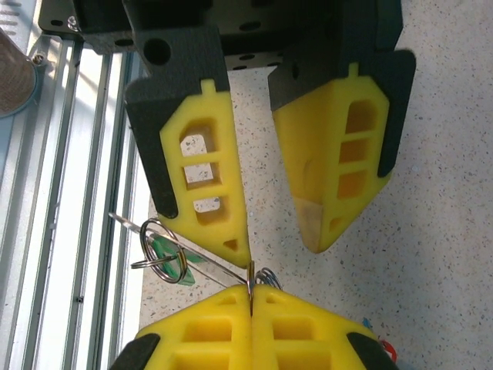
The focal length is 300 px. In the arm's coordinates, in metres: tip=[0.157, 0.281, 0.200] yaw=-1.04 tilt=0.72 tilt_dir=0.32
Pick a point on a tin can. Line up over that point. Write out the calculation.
Tin can: at (18, 72)
Going straight down, the gripper lands at: (212, 274)
Gap right in the image ~ -0.172 m
Gap up in the image ~ 0.168 m
Image right, in the arm's axes = (cos(yaw), sin(yaw)) = (cos(-1.04), sin(-1.04)) = (0.506, -0.862)
Image up, in the arm's axes = (-sin(yaw), cos(yaw)) = (0.862, 0.506)
Move = gap right * image right + gap up * image up = -0.172 * (0.506, -0.862) + 0.168 * (0.862, 0.506) = (0.058, 0.233) m
Target = tip + move = (0.157, 0.281) + (0.058, 0.233) = (0.215, 0.514) m
Length of the move = sqrt(0.058**2 + 0.233**2) = 0.240 m
Lined up already (within 0.02 m)? 0.240 >= 0.02, so no
